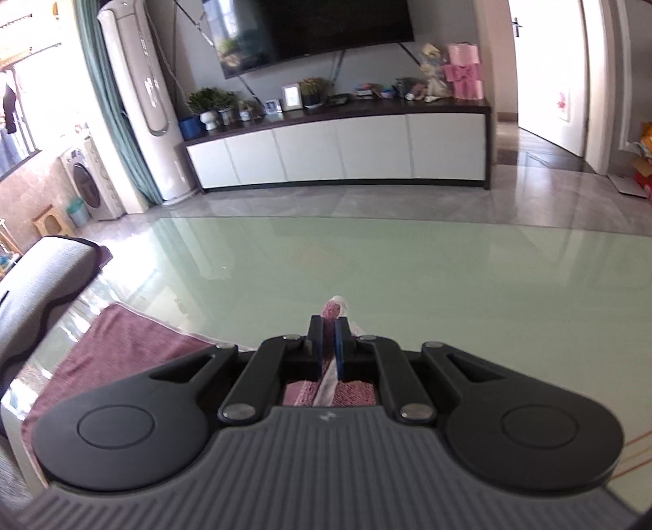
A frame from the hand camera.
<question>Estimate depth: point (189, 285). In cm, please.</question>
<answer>Looks like 45.1 cm.</answer>
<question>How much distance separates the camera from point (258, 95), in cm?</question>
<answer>It's roughly 180.3 cm from the lens.</answer>
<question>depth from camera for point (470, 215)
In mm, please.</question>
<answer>The depth is 1234 mm.</answer>
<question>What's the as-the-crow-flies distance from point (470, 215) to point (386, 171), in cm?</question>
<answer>They're about 50.1 cm apart.</answer>
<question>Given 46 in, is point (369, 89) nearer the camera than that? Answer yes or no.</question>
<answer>no</answer>
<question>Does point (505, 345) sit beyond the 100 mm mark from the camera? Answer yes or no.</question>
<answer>yes</answer>
